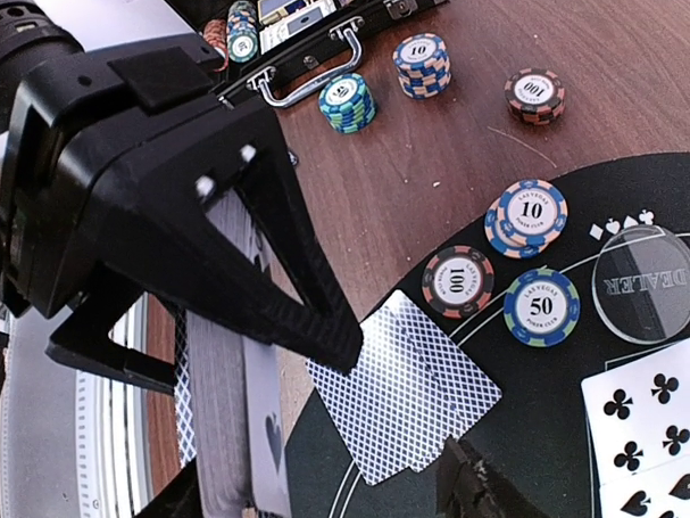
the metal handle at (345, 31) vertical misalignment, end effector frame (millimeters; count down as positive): -147
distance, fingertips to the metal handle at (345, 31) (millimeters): 332
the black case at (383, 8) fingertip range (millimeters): 346
